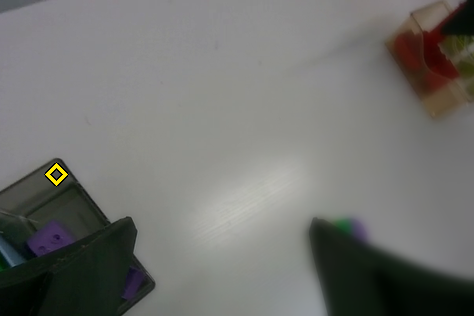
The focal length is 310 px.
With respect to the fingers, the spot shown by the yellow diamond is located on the left.
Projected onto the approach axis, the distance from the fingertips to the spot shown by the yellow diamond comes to 5.3 inches.
